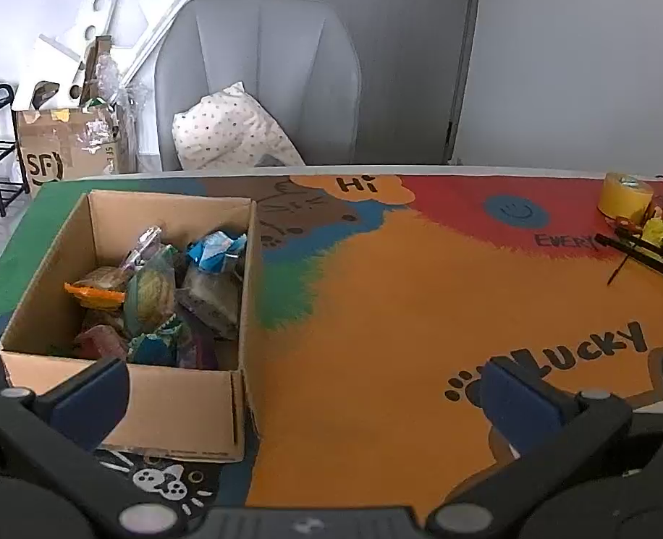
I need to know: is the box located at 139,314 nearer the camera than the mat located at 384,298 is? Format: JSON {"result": true}
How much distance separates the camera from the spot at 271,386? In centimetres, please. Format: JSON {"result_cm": 42.5}
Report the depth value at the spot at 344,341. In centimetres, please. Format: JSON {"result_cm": 47.6}
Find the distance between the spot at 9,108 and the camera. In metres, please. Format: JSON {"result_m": 1.716}
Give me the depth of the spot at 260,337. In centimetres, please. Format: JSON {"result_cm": 45.6}
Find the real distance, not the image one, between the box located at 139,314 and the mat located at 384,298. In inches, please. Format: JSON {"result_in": 9.5}
